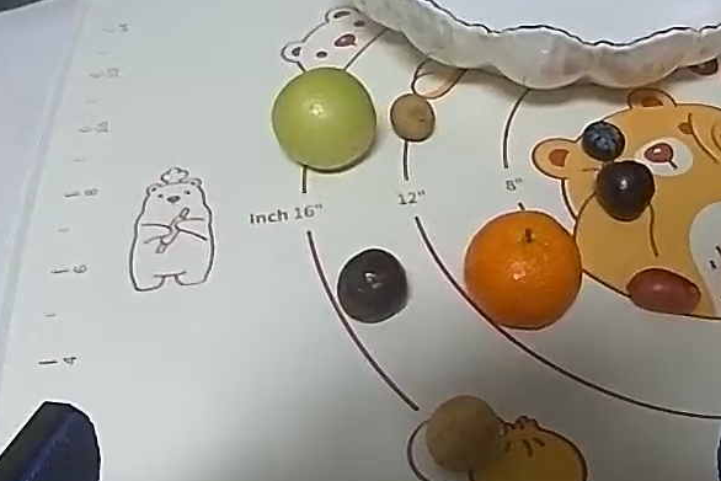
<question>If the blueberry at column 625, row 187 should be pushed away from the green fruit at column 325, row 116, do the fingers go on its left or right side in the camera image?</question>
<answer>Left.</answer>
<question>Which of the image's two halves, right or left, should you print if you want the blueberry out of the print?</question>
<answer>Left.</answer>
